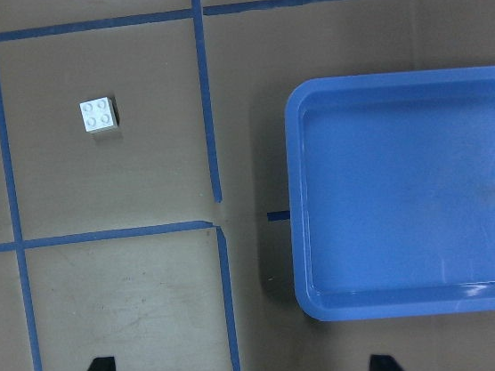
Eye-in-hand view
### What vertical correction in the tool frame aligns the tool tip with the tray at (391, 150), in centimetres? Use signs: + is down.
-9.4

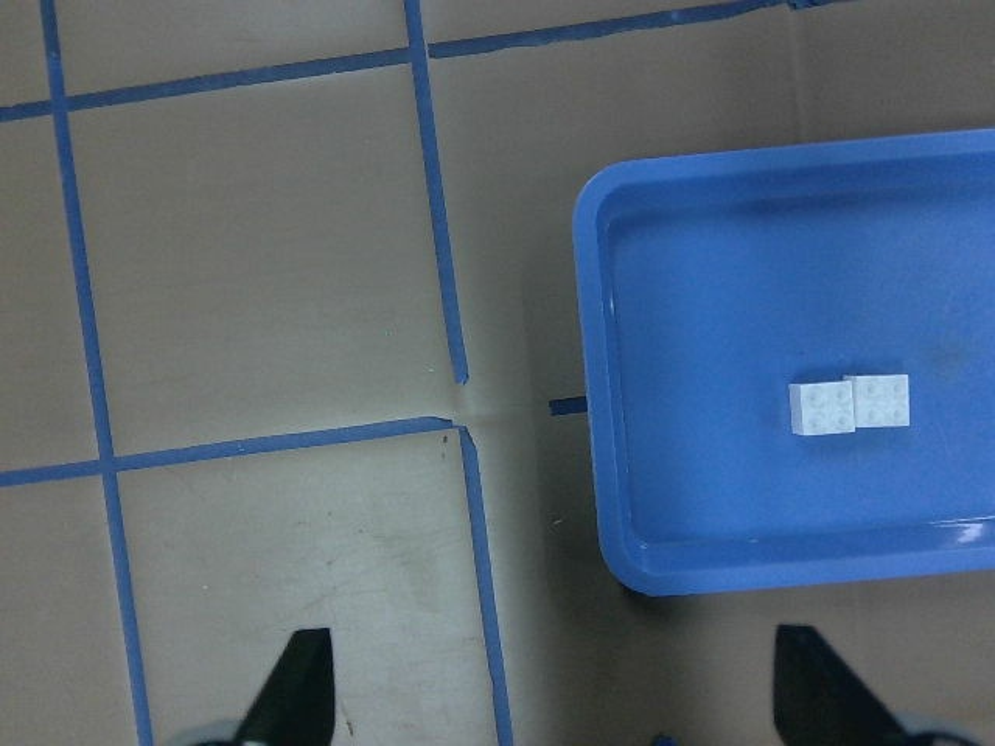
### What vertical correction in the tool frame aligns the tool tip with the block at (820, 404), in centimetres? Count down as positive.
-0.9

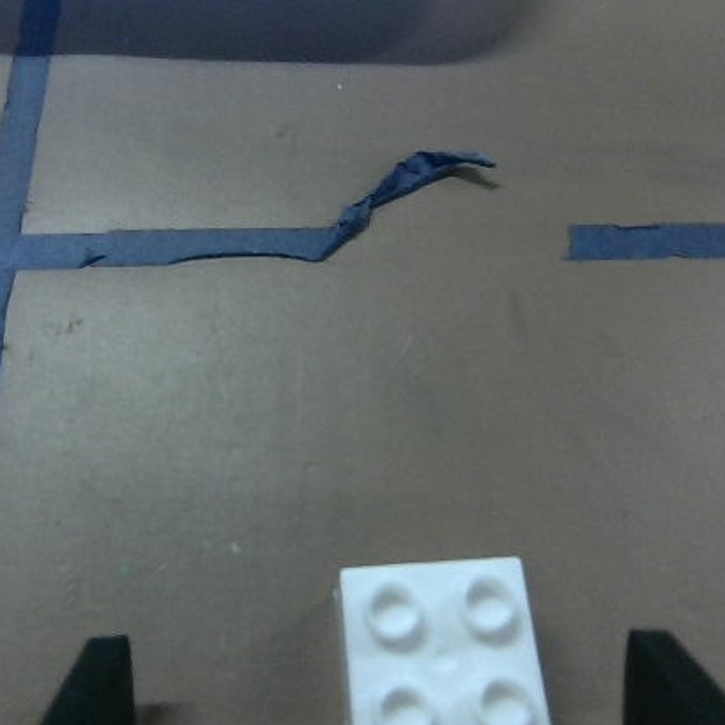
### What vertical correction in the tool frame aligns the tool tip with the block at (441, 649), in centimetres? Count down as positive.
-1.3

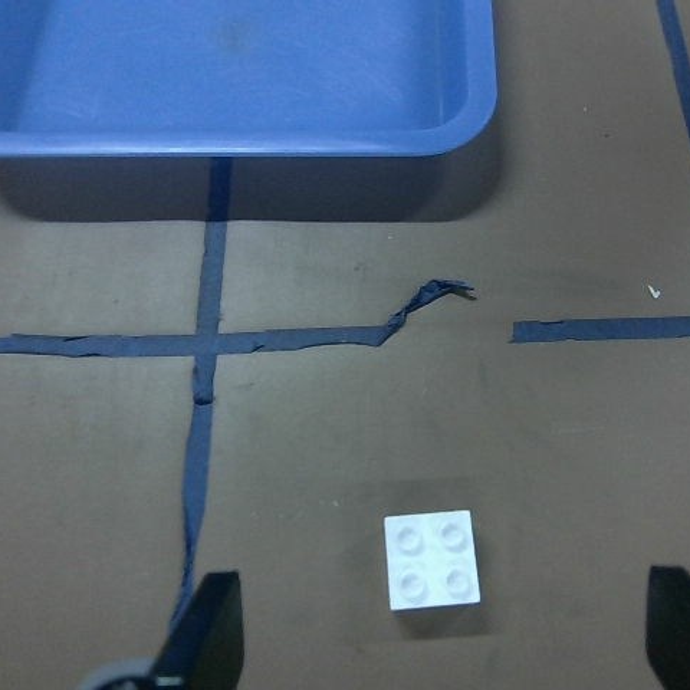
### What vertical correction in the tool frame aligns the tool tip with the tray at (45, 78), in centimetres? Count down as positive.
-17.9

